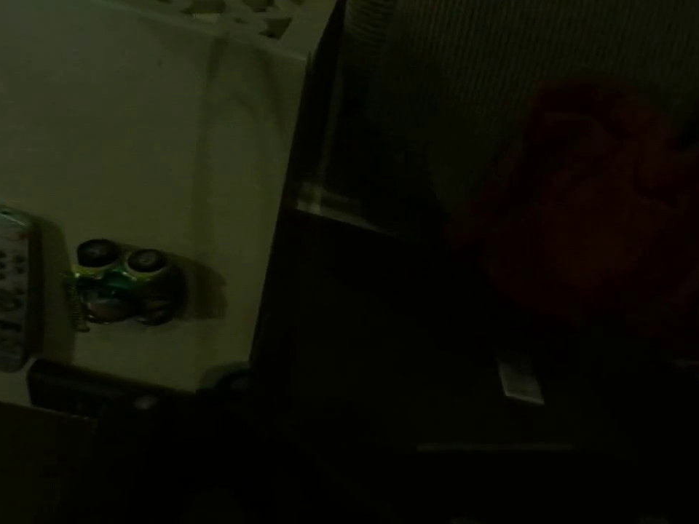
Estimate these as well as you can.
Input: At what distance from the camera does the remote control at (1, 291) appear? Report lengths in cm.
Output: About 42.7 cm
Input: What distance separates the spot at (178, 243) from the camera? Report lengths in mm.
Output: About 415 mm
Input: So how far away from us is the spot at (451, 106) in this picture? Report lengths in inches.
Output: About 16.2 in
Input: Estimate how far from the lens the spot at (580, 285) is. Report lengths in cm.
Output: About 42.8 cm
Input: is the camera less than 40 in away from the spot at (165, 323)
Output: Yes
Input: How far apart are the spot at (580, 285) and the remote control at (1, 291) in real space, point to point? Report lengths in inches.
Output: About 18.3 in
